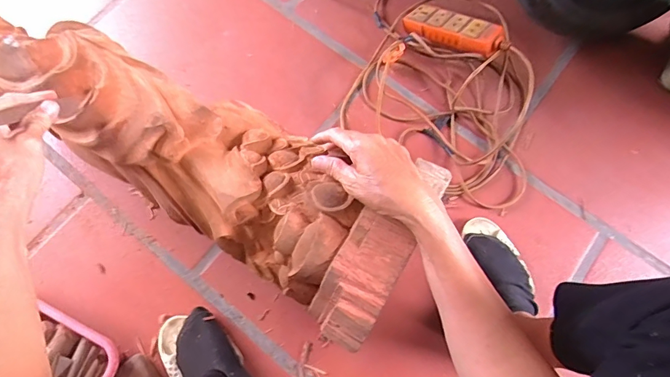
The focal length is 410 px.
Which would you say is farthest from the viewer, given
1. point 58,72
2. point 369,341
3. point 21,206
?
point 369,341

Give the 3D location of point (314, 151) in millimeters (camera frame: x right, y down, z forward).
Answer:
(-25, -45, 497)

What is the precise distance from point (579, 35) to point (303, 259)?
710 millimetres

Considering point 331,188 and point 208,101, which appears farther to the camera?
point 208,101

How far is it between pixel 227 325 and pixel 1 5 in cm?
88.0

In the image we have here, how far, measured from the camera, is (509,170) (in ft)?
2.54

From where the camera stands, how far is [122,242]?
2.315ft

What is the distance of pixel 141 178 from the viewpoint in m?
0.53

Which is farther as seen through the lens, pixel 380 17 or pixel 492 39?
pixel 380 17

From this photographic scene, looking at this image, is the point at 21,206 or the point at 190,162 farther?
the point at 190,162

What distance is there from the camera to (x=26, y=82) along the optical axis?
0.49m

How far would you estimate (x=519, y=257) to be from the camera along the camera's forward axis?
70.1 cm

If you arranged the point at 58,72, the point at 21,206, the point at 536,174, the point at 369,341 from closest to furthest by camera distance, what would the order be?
the point at 21,206 → the point at 58,72 → the point at 369,341 → the point at 536,174

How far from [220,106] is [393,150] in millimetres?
239

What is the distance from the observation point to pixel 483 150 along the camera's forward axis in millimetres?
776

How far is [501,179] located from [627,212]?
0.26 meters

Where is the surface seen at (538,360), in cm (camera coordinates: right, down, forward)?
(18.5, 15.6, 37.3)

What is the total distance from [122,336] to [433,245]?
0.55m

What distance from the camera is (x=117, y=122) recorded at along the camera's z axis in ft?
1.56

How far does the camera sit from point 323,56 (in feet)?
2.66

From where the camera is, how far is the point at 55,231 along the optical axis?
702mm

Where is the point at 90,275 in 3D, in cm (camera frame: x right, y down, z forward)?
(-41.4, 14.6, 68.4)

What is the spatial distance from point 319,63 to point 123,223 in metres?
0.47
